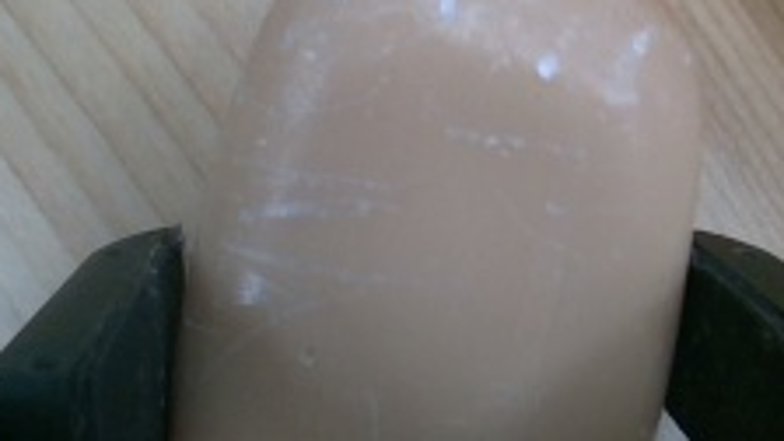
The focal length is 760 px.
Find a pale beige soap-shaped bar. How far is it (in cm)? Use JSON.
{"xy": [439, 232], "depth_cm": 7.5}
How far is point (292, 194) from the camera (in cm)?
7.8
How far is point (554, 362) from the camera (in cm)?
7.7
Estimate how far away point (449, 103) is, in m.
0.07
